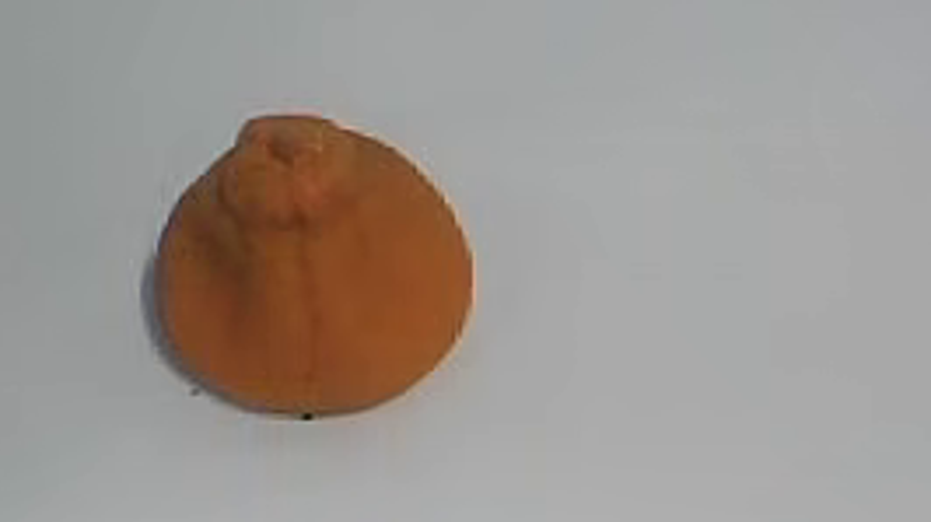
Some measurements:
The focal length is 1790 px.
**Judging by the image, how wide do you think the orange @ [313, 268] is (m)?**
Just about 0.092 m.

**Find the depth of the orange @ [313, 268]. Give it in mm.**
That's 499 mm.

